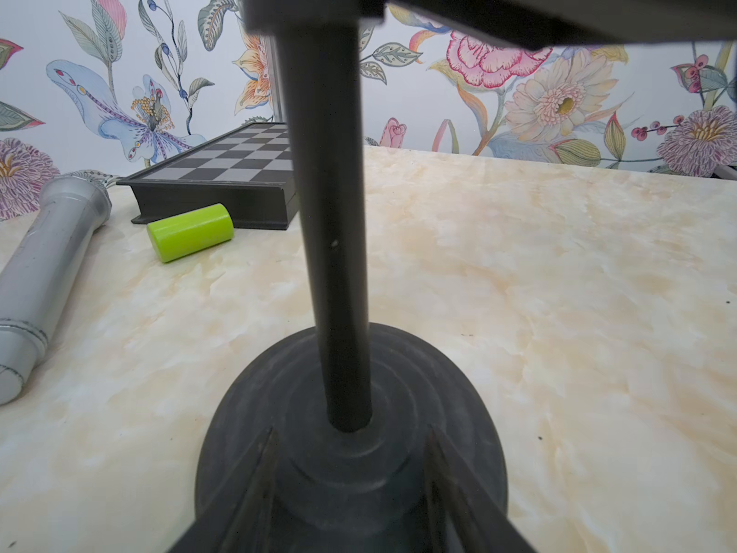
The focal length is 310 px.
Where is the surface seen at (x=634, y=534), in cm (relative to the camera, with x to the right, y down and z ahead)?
(8.7, 7.9, 10.8)

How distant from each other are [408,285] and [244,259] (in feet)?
0.426

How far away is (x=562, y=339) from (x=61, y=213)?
1.158ft

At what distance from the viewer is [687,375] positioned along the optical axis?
0.160m

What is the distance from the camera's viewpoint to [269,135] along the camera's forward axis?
44.0 centimetres

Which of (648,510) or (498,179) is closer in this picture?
(648,510)

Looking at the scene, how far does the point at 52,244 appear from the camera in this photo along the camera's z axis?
19.5 cm

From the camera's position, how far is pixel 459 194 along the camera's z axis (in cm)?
35.7

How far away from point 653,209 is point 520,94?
27.5 cm

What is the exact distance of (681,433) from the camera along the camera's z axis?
5.38 inches

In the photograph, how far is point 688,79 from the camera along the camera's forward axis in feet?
1.383

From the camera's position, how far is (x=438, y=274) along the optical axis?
8.97 inches

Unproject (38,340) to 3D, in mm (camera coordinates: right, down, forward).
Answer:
(-167, 30, 148)

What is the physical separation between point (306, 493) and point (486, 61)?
0.592m

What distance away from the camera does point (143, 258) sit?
0.240 metres

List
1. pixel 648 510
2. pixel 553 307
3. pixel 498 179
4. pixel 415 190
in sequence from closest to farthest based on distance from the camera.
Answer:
pixel 648 510, pixel 553 307, pixel 415 190, pixel 498 179

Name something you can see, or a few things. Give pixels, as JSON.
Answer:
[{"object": "pole", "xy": [331, 214]}]

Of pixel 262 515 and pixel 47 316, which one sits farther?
pixel 47 316
